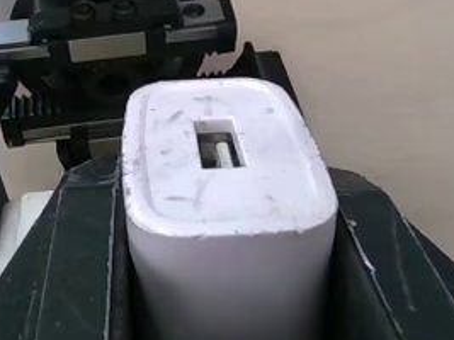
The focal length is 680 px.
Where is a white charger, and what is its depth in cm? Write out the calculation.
Position in the image: (225, 175)
Opposite edges: (140, 291), (323, 289)
Apparent size = sqrt((323 - 140)**2 + (291 - 289)**2) = 183 px
True size ~ 1.9 cm
Distance = focal length * true size / apparent size = 680 * 1.9 / 183 = 7.1 cm
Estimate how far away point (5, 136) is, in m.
0.17
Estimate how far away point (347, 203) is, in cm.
7.4
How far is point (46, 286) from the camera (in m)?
0.06
